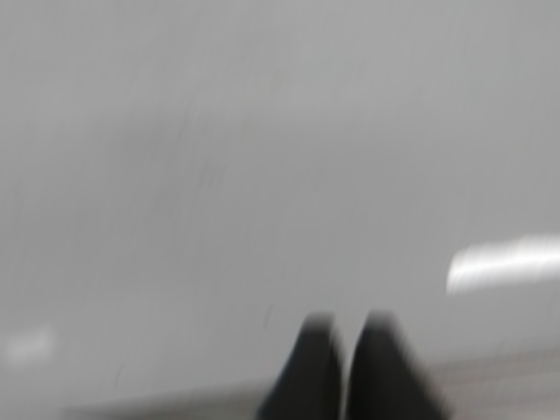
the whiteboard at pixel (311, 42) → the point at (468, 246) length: 0.059 m.
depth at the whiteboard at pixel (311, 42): 0.179 m.
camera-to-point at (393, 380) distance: 0.095 m.
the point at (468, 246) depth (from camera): 0.174 m.
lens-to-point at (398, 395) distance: 0.091 m.
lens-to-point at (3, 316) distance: 0.186 m.
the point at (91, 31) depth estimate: 0.186 m.
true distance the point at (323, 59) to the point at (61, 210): 0.070 m.
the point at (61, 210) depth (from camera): 0.187 m.
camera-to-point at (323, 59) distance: 0.178 m.
